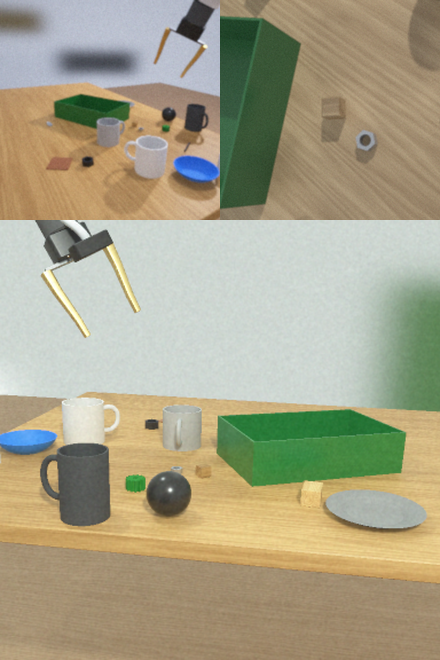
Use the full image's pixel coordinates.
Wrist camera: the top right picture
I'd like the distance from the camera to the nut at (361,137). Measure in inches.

Approximately 15.3 in

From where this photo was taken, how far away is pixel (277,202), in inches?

Approximately 16.8 in

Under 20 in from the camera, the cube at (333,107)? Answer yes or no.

Yes

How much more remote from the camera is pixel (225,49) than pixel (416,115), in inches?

Approximately 4.7 in

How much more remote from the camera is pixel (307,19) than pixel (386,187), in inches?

Approximately 2.9 in

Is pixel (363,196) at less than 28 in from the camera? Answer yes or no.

Yes

